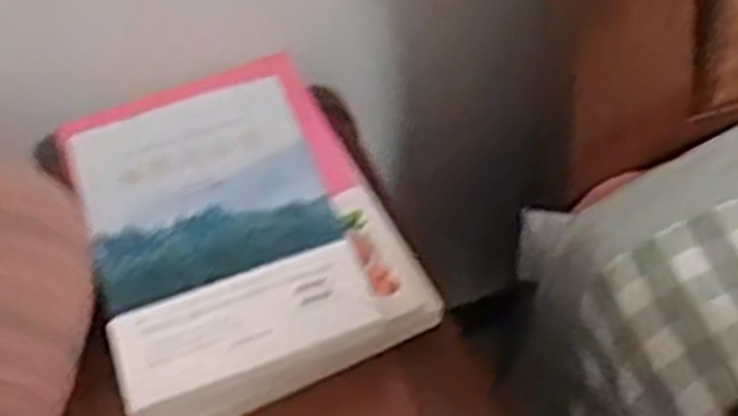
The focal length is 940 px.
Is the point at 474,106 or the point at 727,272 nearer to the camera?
the point at 727,272

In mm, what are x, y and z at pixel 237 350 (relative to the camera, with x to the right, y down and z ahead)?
(-72, 78, 520)

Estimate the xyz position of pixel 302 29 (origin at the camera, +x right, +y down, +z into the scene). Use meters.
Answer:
(-0.052, -0.140, 0.739)

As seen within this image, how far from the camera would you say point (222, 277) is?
55.4cm

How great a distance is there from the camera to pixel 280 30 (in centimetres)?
74.2

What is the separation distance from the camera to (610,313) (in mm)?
610

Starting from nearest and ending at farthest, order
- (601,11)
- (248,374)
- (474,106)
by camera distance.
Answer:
(248,374) < (601,11) < (474,106)

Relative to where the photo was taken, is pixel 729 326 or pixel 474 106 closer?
pixel 729 326

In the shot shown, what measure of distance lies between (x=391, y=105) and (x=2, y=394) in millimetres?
387

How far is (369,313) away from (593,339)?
186 millimetres

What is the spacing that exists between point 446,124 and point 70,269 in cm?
33.7

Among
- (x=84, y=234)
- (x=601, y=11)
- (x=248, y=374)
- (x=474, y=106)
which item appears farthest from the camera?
(x=474, y=106)

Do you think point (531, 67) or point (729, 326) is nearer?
point (729, 326)

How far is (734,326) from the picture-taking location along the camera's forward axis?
55.8cm

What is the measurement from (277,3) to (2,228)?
0.939ft

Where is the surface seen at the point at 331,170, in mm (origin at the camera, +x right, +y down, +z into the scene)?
(-24, -24, 606)

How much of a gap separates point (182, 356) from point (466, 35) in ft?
1.089

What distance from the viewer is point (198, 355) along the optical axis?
0.520 meters

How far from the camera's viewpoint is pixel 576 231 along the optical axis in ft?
2.153

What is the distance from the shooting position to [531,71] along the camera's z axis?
0.703 meters

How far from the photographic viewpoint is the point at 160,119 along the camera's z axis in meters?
0.634

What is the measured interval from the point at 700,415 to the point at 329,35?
1.281 feet

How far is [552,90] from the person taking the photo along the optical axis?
70.5 centimetres
